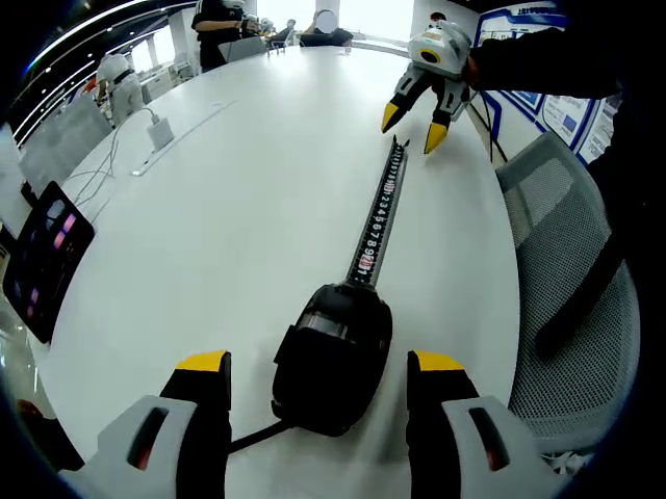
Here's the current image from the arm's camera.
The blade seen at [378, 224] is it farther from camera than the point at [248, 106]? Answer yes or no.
no
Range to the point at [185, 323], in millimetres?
157 mm
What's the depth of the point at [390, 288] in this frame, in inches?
8 in
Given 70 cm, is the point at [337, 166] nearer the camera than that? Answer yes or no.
yes
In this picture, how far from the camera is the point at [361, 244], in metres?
0.20 m
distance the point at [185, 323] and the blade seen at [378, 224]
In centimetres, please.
21 cm
